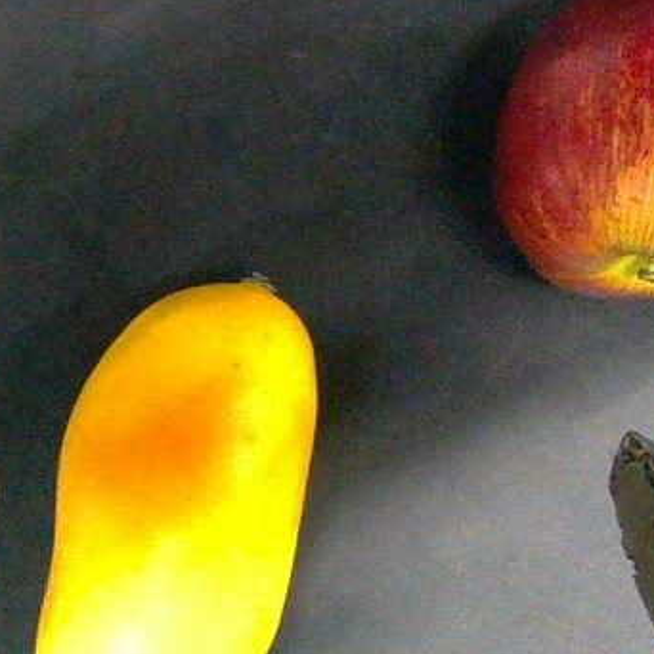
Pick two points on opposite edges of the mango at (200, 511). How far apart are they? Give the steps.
True size ≈ 5.8 cm
Edges: (57, 493), (300, 525)
Size in pixels = √((300 - 57)² + (525 - 493)²) = 245 px
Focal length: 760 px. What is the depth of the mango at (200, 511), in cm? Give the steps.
Depth = focal length · true size / size in pixels = 760 · 5.8 / 245 = 18.0 cm
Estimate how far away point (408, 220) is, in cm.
22.3
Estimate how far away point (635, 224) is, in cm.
15.8
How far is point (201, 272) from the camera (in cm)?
23.3
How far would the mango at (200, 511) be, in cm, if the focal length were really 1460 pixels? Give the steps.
Depth = focal length · true size / size in pixels = 1460 · 5.8 / 245 = 34.6 cm
